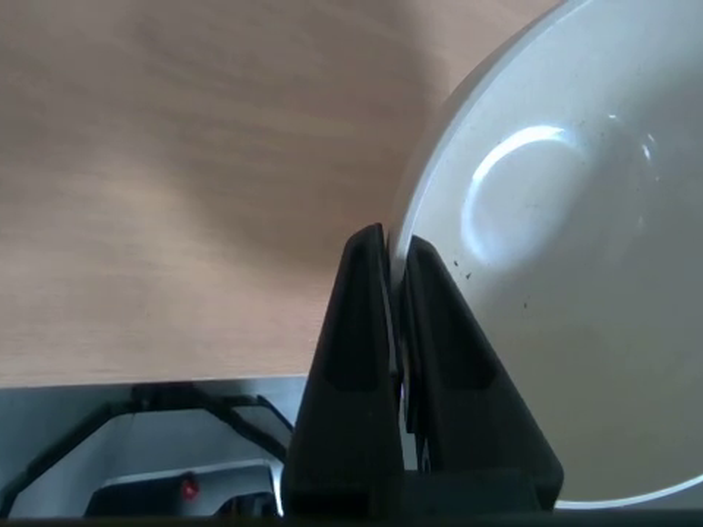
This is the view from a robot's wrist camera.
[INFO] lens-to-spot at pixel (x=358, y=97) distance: 200 mm
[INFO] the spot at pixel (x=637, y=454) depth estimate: 153 mm
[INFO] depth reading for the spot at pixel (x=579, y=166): 170 mm
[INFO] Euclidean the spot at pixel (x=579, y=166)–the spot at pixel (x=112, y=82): 159 mm
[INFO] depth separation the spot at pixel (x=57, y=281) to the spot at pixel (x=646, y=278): 38 mm
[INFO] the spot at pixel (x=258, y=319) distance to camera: 170 mm
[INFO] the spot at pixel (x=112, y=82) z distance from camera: 148 mm
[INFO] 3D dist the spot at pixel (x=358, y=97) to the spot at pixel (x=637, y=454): 167 mm
